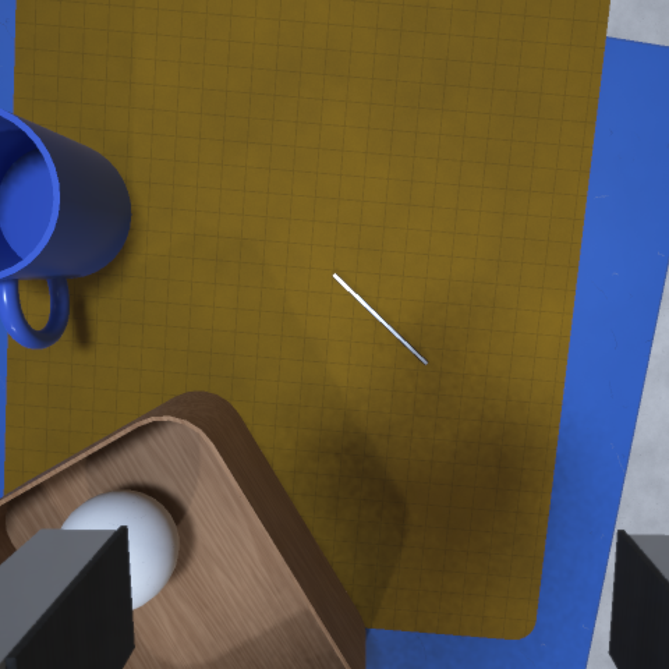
> Should the jaws be shifted right to match up with the ball seen at (x=144, y=535)? (Y/N)
N
> Tell me the end-effector-frame translation to the mug seen at (x=11, y=206). A rough figure will do.
left by 21 centimeters / up by 7 centimeters / forward by 28 centimeters
> Which direction, left or right, aligns the end effector with the bin seen at (x=219, y=542)?
left
> What lateral correction lines the TCP up with the point at (x=510, y=84)? A rough figure will do.
right by 8 centimeters
> Left or right: where is the point at (x=24, y=89) relative to the jaws?
left
> find the forward offset of the ball seen at (x=144, y=535) from the fingertips along the gripper's pointing direction
A rough figure will do.
~22 centimeters
